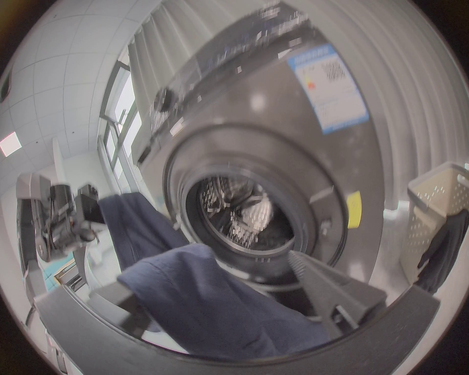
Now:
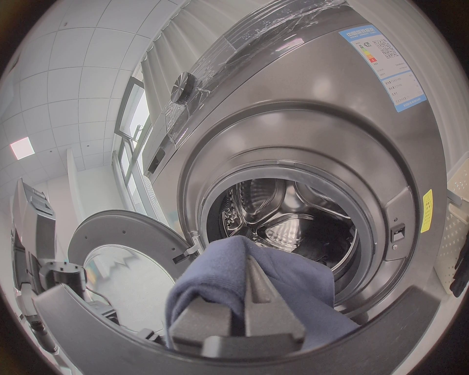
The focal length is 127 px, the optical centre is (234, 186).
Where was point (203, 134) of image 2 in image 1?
[181, 139]
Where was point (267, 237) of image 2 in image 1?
[243, 216]
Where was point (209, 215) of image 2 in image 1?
[187, 200]
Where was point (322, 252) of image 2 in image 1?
[284, 233]
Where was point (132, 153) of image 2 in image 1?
[117, 137]
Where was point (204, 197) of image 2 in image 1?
[184, 186]
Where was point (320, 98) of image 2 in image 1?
[261, 122]
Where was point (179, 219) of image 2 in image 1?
[165, 202]
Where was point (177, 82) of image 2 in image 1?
[159, 94]
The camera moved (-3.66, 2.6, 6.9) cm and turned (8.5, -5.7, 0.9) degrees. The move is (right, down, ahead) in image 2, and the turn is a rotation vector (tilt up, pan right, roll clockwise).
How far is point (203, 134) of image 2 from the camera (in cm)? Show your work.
Same point in image 1: (181, 139)
Lens distortion: too large to triangulate
Depth by eye ~ 18.8 cm
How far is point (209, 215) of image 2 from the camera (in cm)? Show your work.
Same point in image 1: (187, 200)
Lens distortion: small
With the camera's turn undone = (187, 200) rotated by (-8.5, 5.7, -0.9) degrees = (200, 219)
Shift in x = 200 - 209 = -9 px, too small to triangulate
Depth by eye ~ 24.9 cm
